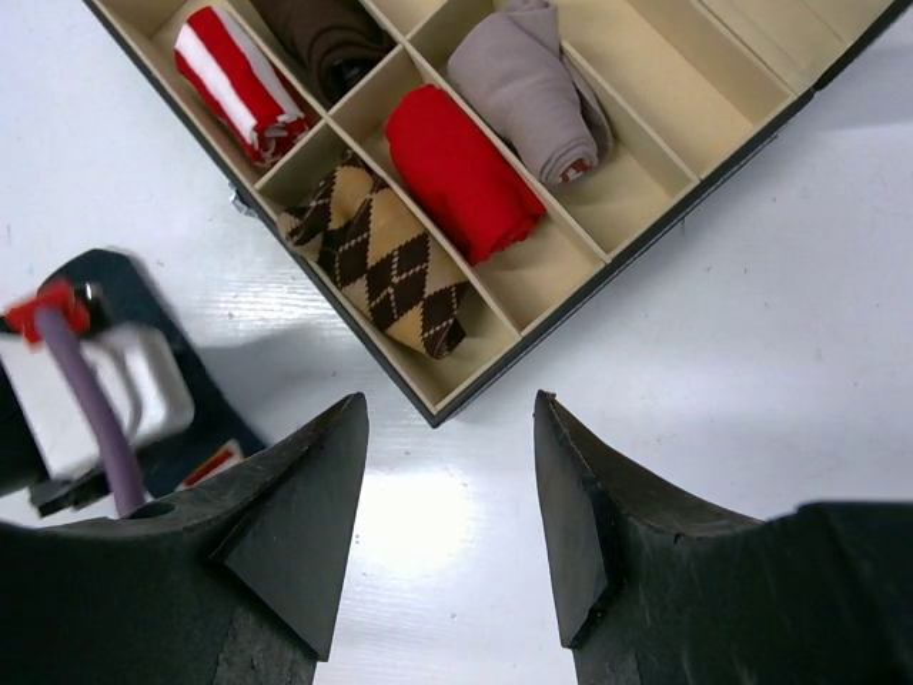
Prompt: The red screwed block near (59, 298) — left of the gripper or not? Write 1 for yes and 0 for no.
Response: 1

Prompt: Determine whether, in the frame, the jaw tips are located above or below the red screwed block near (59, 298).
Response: below

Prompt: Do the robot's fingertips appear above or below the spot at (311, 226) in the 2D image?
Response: below

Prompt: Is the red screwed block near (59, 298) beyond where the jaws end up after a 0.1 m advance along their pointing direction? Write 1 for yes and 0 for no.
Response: 0

